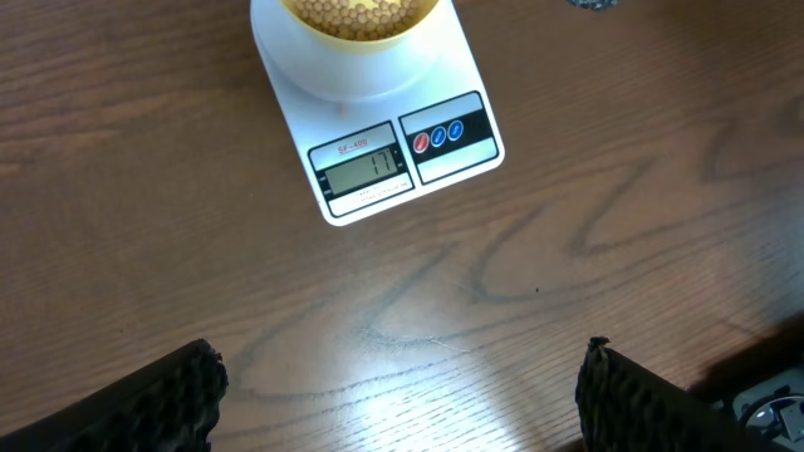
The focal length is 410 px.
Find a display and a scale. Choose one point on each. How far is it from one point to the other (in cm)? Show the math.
Display: pixel (369, 167), depth ≈ 31.0 cm
Scale: pixel (386, 108), depth ≈ 30.8 cm
Offset across the image ≈ 4.6 cm
Depth offset = 31.0 − 30.8 = 0.2 cm
Straight-line distance = √(offset across the image² + depth offset²) = √(4.6² + 0.2²) = 4.6 cm
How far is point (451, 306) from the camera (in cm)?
33.3
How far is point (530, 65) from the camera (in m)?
0.344
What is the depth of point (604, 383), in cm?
9.1
